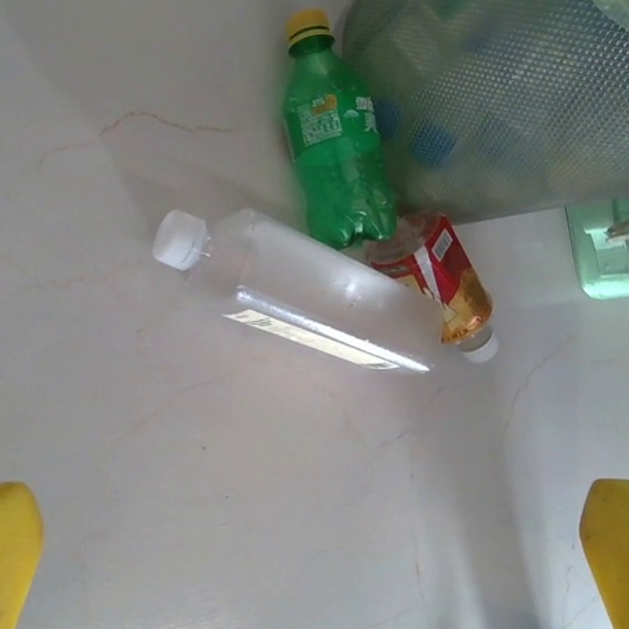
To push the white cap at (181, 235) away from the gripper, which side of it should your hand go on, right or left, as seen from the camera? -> right
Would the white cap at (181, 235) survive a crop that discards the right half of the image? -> yes
